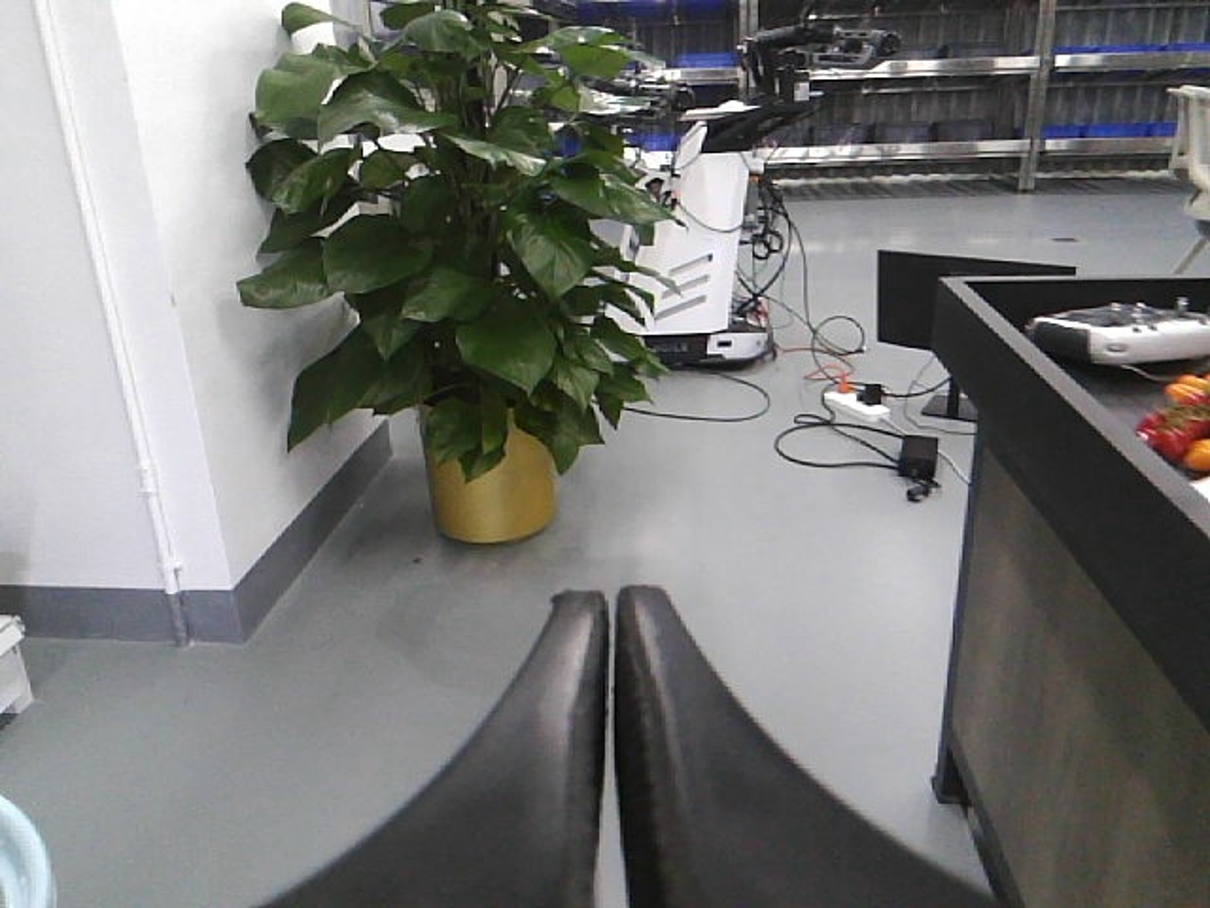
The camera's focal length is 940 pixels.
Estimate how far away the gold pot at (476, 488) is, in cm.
208.7
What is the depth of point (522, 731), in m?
0.083
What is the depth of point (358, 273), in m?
1.649
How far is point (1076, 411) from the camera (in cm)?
77.0
